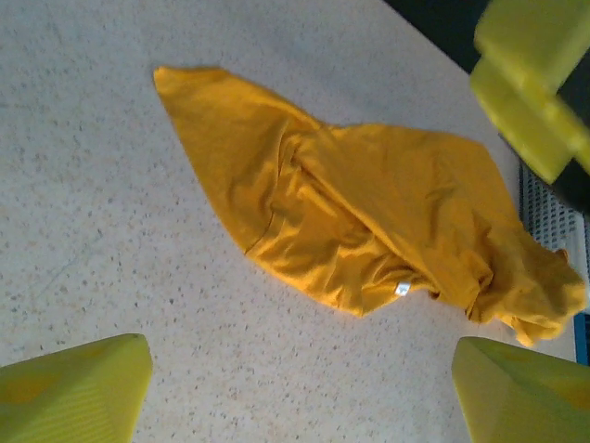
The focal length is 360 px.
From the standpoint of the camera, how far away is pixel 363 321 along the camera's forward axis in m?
0.41

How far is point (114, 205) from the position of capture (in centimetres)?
29.4

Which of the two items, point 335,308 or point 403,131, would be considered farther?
point 403,131

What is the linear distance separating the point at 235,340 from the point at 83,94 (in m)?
0.25

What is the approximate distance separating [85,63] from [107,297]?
0.20 meters

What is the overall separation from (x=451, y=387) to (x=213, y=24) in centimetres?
51.6

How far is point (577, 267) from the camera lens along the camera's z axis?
1.650 feet

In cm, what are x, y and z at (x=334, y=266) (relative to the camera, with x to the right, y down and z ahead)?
(4.2, 4.7, 38.2)

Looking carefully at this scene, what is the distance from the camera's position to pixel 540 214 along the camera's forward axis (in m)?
0.59

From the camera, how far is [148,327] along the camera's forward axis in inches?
11.42

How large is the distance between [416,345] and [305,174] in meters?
0.25

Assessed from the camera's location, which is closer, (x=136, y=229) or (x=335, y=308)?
(x=136, y=229)

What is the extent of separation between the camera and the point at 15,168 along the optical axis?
0.26 m

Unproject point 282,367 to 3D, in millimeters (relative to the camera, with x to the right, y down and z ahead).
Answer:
(-12, 139, 344)

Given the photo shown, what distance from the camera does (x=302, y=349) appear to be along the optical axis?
1.178ft

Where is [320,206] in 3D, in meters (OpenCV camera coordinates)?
(0.028, -0.016, 0.401)

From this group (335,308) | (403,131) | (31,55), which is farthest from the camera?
(403,131)

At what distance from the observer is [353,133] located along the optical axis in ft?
1.49

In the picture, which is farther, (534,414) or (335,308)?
(335,308)

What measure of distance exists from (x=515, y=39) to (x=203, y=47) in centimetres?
33.6

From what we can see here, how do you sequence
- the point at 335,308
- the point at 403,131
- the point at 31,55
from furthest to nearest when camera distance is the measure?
1. the point at 403,131
2. the point at 335,308
3. the point at 31,55

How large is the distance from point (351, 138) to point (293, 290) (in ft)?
0.67

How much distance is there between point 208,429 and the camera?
298 mm
